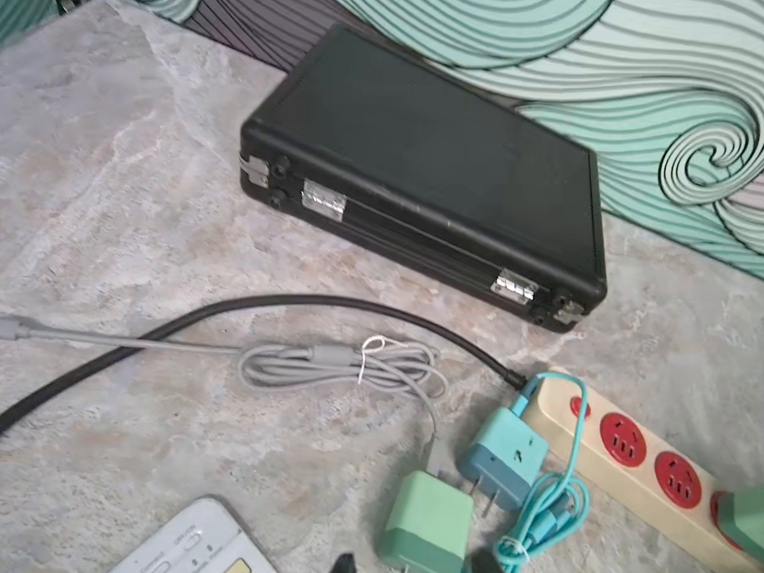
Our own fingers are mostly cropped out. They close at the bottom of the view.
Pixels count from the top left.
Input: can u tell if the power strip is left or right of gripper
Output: right
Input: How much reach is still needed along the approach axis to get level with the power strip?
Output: about 15.5 centimeters
